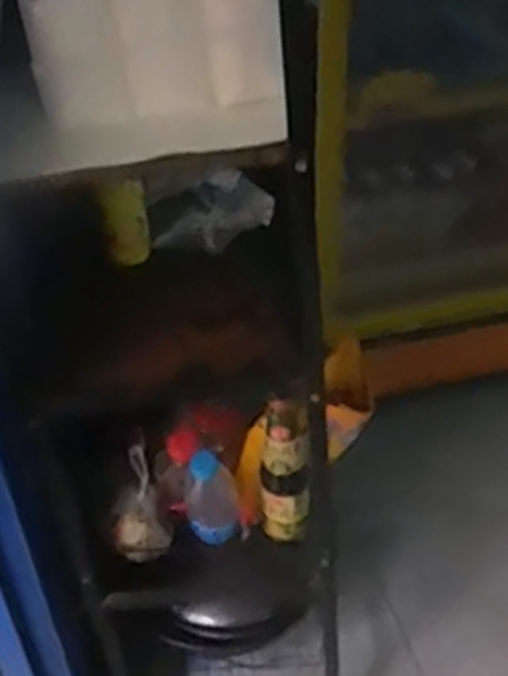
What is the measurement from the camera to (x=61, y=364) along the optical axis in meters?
1.12

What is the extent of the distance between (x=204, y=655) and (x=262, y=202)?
2.210ft

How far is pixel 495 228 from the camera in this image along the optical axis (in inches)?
75.57

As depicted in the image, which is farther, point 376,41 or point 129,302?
point 376,41

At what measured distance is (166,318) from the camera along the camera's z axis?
106.2cm

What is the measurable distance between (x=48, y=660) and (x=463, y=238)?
1151 millimetres

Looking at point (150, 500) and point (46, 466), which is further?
point (150, 500)

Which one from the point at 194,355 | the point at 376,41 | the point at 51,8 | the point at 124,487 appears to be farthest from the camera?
the point at 376,41

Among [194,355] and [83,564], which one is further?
[83,564]

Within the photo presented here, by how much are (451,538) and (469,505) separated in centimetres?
6.4

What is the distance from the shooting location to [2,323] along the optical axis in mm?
1062

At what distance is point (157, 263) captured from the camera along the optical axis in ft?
3.70

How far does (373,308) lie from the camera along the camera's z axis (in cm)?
169.5

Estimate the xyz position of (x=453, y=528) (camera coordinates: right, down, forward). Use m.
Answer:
(0.333, 0.320, 1.574)

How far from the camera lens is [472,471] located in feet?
5.28

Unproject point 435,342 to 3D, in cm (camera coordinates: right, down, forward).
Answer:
(32.8, 0.8, 169.3)

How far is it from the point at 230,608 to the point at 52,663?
26.1 centimetres

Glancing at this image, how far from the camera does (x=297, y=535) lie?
3.830ft

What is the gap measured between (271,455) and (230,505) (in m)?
0.08

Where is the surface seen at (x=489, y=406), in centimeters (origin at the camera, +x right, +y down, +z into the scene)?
(42.1, 12.2, 168.3)

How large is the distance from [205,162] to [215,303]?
0.27m

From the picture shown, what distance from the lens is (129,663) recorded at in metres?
1.31

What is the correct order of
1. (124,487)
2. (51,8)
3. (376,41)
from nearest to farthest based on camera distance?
(51,8) < (124,487) < (376,41)
